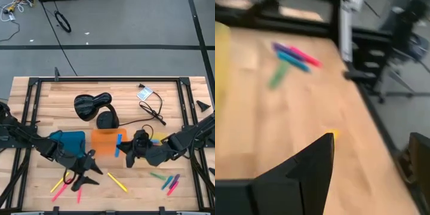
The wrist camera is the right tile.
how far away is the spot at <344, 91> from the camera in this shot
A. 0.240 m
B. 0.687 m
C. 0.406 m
C
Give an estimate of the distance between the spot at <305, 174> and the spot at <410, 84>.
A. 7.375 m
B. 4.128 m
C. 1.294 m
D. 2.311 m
D
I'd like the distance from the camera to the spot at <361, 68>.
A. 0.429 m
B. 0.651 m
B
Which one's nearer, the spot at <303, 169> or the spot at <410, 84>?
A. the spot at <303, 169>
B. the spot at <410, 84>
A
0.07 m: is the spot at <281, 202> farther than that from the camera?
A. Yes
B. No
B
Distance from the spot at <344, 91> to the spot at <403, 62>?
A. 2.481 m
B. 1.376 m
B
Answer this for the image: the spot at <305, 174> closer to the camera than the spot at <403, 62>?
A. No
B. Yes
B
